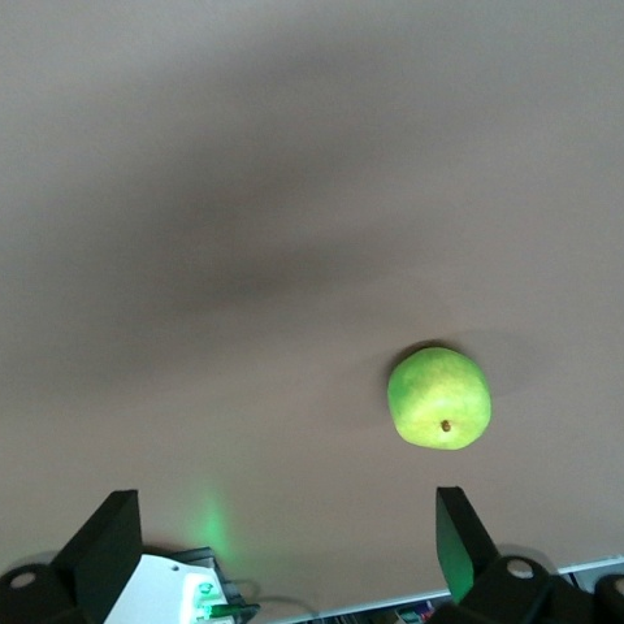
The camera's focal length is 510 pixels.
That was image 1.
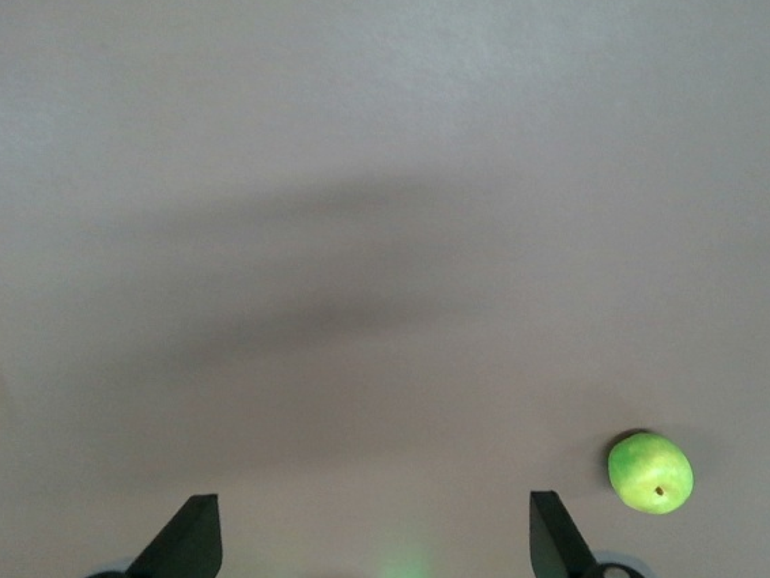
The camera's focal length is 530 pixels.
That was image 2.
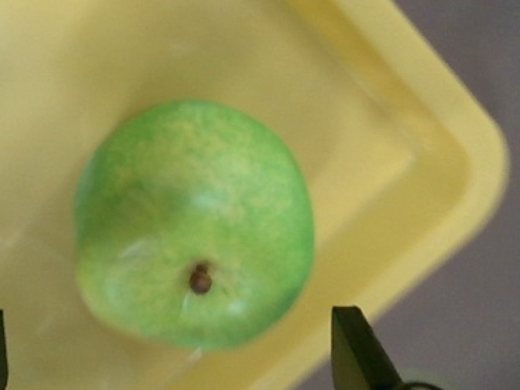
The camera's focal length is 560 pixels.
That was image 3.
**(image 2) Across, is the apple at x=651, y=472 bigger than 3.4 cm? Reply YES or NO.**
YES

